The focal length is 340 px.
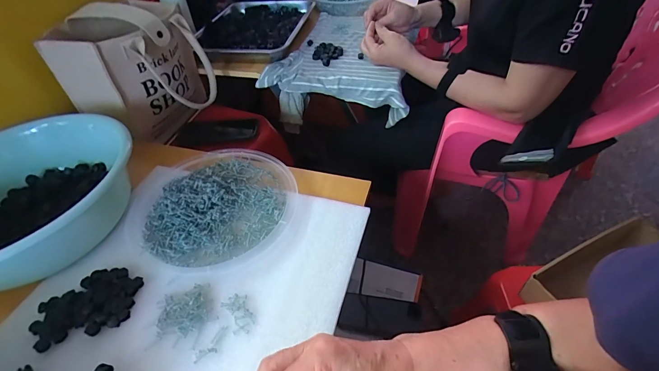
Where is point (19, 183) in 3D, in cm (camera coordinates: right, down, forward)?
(-51.8, -0.4, 56.0)

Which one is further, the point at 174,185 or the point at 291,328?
the point at 174,185

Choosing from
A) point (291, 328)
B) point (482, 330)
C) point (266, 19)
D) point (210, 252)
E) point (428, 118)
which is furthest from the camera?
point (266, 19)

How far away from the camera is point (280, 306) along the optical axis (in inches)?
16.09

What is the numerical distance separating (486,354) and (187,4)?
0.978m

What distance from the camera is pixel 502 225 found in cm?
103.8

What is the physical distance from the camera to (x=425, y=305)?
90.1 cm

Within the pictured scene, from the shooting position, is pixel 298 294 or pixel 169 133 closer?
pixel 298 294

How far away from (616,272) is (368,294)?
506 mm

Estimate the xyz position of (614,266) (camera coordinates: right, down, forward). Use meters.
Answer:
(0.261, 0.075, 0.308)

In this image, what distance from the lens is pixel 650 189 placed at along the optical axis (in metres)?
1.103

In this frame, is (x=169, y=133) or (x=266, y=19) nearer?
(x=169, y=133)

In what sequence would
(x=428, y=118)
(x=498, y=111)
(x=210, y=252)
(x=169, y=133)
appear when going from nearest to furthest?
1. (x=210, y=252)
2. (x=498, y=111)
3. (x=169, y=133)
4. (x=428, y=118)

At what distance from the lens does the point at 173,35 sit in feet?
2.175

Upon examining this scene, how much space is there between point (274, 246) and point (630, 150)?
1350mm

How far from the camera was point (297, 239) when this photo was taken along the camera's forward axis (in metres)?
0.476

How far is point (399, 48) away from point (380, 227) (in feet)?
2.107

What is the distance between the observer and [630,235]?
2.068 ft

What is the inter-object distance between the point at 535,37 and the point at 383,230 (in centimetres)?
76.0

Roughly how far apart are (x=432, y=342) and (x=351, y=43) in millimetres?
697

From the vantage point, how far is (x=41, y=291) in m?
0.426

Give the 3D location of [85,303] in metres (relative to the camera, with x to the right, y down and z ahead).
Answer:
(-0.294, 0.142, 0.404)

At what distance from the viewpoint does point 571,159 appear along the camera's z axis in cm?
66.2
